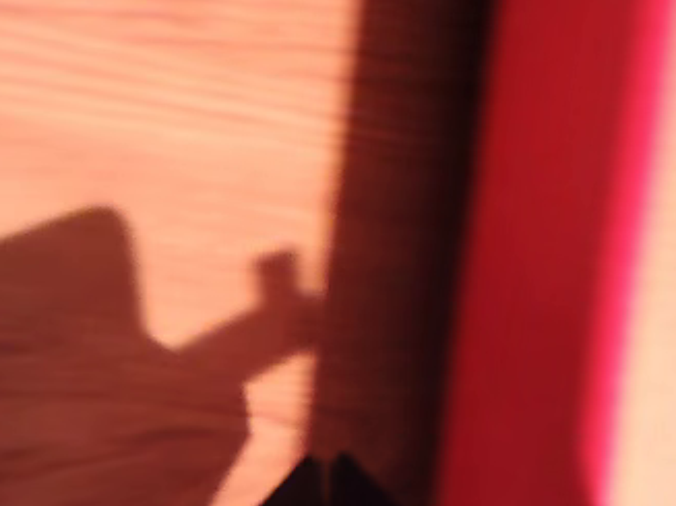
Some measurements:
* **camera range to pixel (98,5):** 13.1 cm
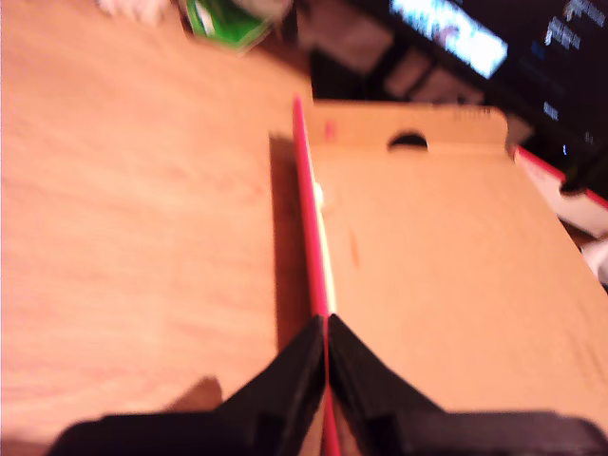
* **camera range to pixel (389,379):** 9.0 cm
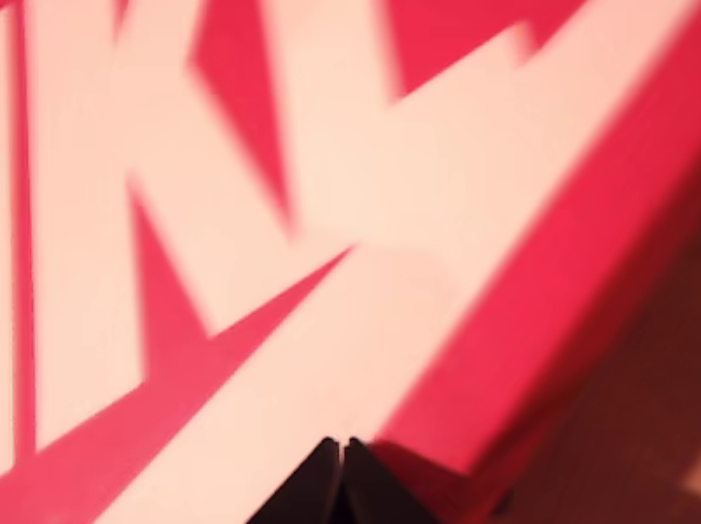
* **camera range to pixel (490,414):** 13.2 cm
